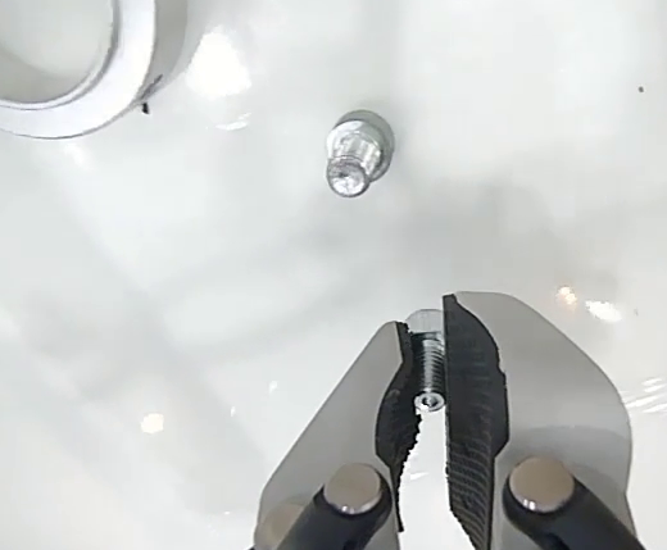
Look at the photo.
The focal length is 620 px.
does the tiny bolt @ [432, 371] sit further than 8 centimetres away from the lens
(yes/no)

yes

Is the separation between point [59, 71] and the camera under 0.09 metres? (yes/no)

no

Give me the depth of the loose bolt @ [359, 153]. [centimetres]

12.2 centimetres.

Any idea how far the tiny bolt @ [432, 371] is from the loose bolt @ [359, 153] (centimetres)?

Looks like 4.4 centimetres.

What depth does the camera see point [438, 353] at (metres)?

The camera is 0.123 metres from point [438, 353].

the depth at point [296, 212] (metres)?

It's roughly 0.139 metres from the lens.

